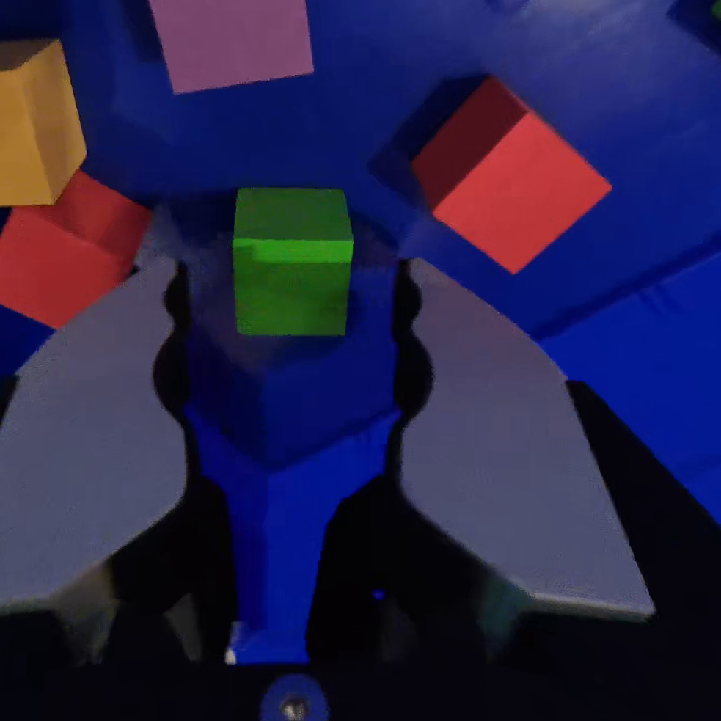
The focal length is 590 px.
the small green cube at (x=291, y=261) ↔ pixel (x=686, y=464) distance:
10 cm
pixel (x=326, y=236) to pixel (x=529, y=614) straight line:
8 cm
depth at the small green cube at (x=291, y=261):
12 cm
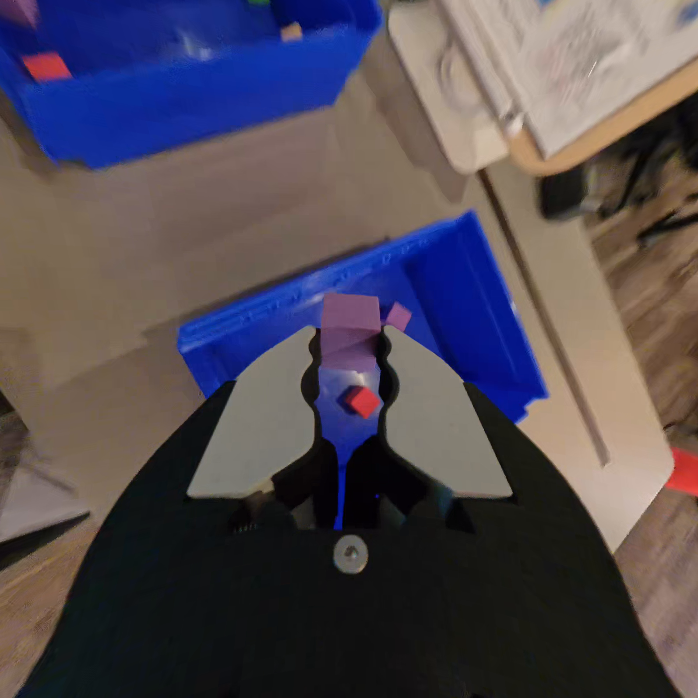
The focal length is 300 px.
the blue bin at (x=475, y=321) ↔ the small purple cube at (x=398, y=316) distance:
9 cm
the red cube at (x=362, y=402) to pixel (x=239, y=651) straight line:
28 cm
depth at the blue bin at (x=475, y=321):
34 cm
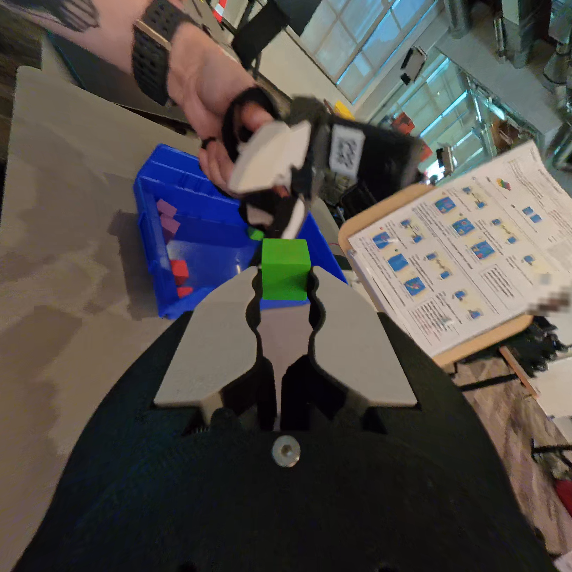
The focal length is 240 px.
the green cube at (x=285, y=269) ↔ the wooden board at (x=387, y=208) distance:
48 cm
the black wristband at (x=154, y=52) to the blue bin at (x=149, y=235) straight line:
17 cm
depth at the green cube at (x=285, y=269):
12 cm
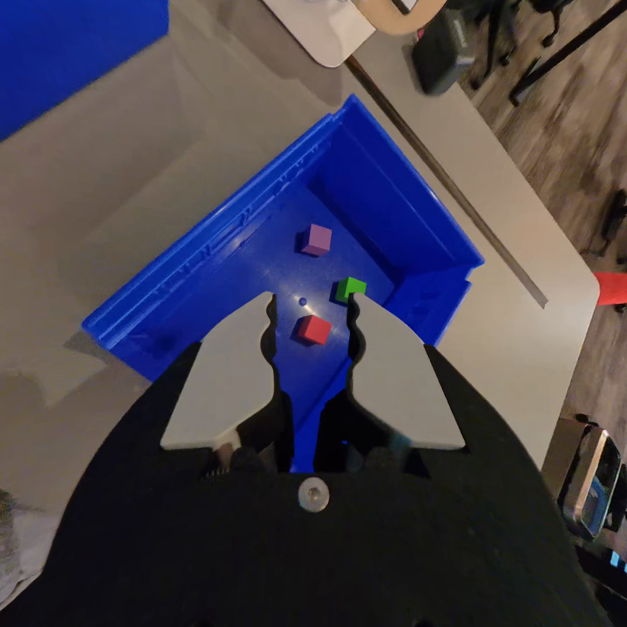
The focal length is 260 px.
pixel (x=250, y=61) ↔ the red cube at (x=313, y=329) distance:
33 cm
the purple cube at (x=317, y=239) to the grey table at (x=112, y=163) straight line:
21 cm
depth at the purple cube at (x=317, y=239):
29 cm
